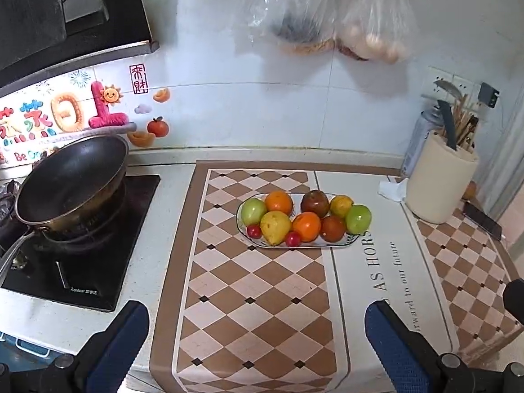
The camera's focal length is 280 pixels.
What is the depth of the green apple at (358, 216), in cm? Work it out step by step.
Real span ≈ 6.2 cm
Opposite edges: (358, 204), (358, 234)
Span in the image = 234 - 204 = 30 px
Depth = focal length · real span / span in the image = 280 · 6.2 / 30 = 57.9 cm
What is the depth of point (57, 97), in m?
0.581
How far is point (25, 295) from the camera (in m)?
0.454
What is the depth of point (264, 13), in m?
0.373
